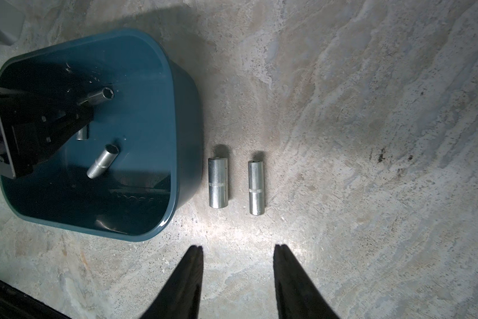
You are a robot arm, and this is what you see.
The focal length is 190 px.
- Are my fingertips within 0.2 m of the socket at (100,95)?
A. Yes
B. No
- B. No
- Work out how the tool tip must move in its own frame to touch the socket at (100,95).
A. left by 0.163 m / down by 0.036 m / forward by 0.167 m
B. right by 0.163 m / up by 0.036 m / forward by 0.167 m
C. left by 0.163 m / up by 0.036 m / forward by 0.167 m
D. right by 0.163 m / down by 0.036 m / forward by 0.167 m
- C. left by 0.163 m / up by 0.036 m / forward by 0.167 m
